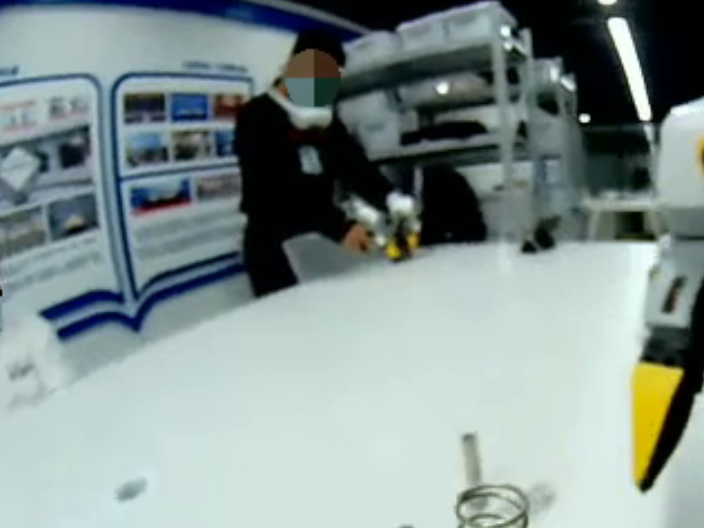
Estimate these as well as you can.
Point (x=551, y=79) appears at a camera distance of 10.6 ft.
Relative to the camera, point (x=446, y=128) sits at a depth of 8.1 ft.
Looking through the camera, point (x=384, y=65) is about 8.8 ft away.
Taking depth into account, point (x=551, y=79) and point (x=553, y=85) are 0.2 ft apart.
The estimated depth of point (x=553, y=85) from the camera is 10.5 ft.
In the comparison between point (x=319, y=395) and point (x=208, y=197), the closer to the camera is point (x=319, y=395).
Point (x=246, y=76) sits 9.0 ft from the camera.
